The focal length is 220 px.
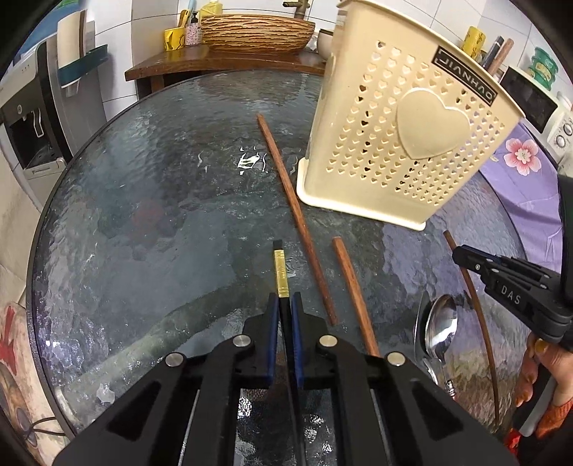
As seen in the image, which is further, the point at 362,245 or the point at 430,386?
the point at 362,245

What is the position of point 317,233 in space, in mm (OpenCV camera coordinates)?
(24, -7, 167)

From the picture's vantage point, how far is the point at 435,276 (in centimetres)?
16.6

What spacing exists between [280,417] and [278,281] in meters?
0.086

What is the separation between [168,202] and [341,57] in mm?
161

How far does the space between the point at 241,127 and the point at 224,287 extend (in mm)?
194

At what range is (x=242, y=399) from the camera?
0.324 feet

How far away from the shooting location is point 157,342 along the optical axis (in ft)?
0.347

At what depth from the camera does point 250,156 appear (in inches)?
8.05

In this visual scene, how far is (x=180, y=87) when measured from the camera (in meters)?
0.293

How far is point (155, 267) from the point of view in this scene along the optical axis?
130 mm

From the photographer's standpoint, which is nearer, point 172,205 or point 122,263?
point 122,263

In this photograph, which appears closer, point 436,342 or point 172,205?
point 436,342

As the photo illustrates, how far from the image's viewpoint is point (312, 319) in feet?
0.308

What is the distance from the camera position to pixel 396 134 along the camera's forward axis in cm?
11.4

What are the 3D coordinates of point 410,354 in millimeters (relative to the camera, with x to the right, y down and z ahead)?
(91, 81, 126)

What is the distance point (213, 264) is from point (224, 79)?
15.51 inches

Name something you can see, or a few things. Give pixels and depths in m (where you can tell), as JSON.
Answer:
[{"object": "water dispenser", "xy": [29, 117]}, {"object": "cream perforated utensil holder", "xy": [404, 144], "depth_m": 0.118}, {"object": "round glass table", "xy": [144, 215]}, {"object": "wicker basket", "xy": [253, 32]}, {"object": "black chopstick", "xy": [280, 271], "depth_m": 0.139}]
